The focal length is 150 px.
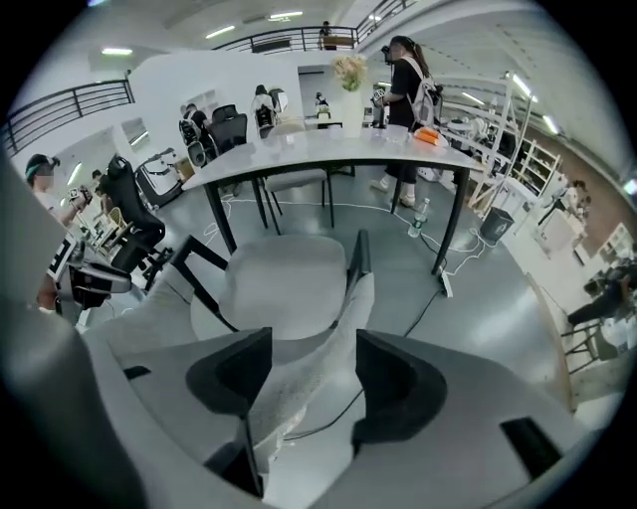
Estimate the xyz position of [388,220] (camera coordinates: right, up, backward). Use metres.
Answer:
(0.655, 0.328, -1.228)

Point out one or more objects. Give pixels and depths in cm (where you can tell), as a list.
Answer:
- floor (498,298)
- chair (285,278): 45.4 cm
- table (329,148): 38.0 cm

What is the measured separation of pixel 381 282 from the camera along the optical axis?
0.862 metres

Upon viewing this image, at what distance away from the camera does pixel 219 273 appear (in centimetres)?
105.8

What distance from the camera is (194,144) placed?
5.654ft

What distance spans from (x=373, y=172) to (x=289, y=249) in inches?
82.99

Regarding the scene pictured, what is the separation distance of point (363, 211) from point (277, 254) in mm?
1096

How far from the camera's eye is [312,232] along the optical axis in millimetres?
1217

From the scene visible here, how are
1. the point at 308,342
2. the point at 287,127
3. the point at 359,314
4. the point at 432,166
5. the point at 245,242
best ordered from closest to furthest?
the point at 359,314 < the point at 432,166 < the point at 308,342 < the point at 287,127 < the point at 245,242

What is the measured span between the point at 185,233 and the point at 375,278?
2.104 m

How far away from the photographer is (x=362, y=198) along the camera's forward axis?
58.58 inches

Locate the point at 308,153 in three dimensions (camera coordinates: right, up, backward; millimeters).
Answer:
(-18, 282, -361)

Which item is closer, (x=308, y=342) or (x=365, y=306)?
(x=365, y=306)

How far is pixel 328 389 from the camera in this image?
56.1cm

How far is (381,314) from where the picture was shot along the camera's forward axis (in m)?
0.743

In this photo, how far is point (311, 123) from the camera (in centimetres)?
129.4

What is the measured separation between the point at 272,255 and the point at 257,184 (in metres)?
0.723

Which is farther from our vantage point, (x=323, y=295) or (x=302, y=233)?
(x=302, y=233)
